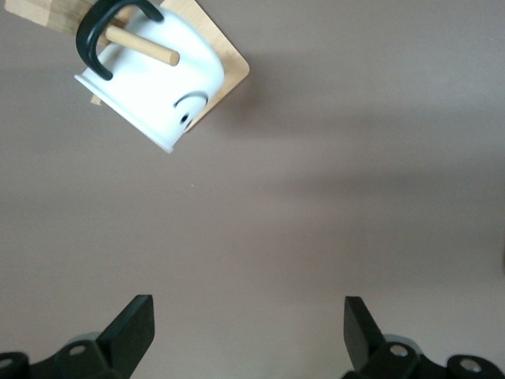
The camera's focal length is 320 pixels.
Tell me how far the end effector's fingertips are from the white cup.
a: 17.1 centimetres
b: 9.4 centimetres
c: 2.8 centimetres
d: 5.1 centimetres

a

In this picture, the black handle is left of the gripper or right?
a: left
b: right

a

How much more must the gripper move forward for its fingers to be level with the black handle?
a: 9.5 centimetres
b: 2.8 centimetres
c: 1.5 centimetres
d: 5.2 centimetres

d

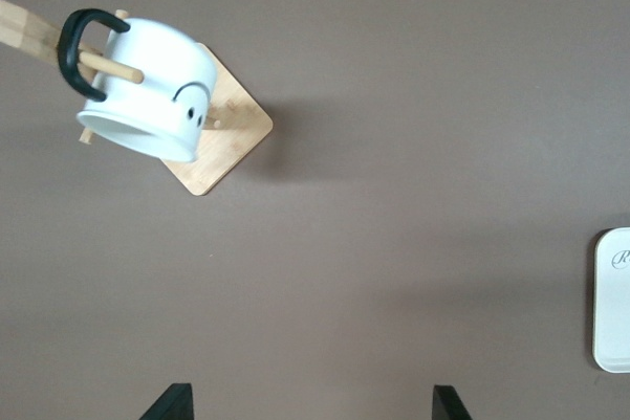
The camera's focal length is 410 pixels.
Tell me how far the end effector's fingertips are from the black handle.
a: 14.3 centimetres
b: 28.1 centimetres
c: 7.2 centimetres

b

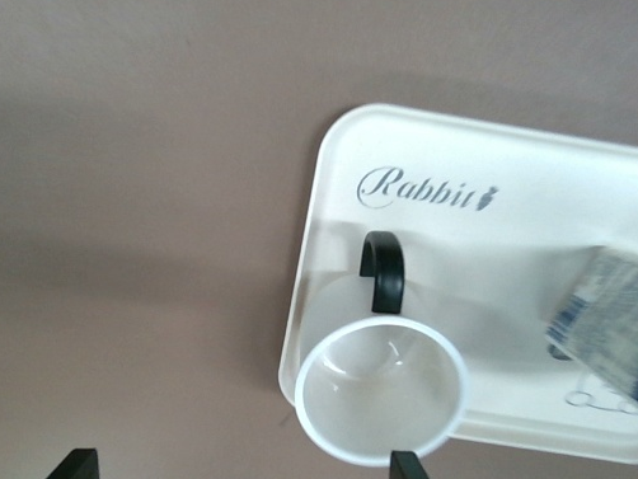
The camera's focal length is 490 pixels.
Tell me how far the end effector's fingertips are from the white cup.
a: 14.7 centimetres
b: 10.4 centimetres
c: 20.8 centimetres
d: 7.3 centimetres

c

